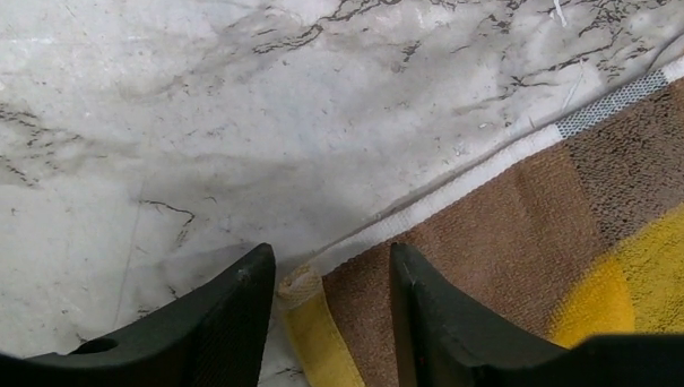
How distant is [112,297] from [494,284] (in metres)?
0.12

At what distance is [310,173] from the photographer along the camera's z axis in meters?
0.15

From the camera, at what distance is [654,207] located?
17.8 centimetres

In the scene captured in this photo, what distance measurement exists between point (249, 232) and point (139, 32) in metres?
0.06

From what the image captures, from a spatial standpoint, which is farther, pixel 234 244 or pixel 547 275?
pixel 547 275

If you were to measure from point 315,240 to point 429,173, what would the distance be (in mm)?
44

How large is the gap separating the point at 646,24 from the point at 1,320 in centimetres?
23.2

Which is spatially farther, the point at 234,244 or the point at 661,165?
the point at 661,165

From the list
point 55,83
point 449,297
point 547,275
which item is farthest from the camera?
point 547,275

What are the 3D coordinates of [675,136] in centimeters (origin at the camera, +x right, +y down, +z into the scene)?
(12.5, -2.1, 17.8)

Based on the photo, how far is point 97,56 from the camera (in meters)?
0.13

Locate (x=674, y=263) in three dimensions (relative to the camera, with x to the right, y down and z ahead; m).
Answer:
(0.128, 0.027, 0.184)

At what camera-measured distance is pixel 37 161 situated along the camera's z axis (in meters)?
0.13

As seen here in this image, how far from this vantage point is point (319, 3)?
5.64 inches

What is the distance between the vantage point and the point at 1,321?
13.6 centimetres

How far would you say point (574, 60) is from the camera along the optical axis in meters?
0.17

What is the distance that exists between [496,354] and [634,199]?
0.14 m

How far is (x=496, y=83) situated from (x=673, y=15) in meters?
0.08

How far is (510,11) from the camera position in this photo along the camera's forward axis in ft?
0.53

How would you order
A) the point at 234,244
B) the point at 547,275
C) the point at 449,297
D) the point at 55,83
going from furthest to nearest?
the point at 547,275
the point at 234,244
the point at 55,83
the point at 449,297

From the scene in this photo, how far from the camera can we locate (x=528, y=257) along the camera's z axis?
6.85 inches

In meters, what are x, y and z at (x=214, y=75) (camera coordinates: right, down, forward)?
(-0.036, -0.033, 0.139)
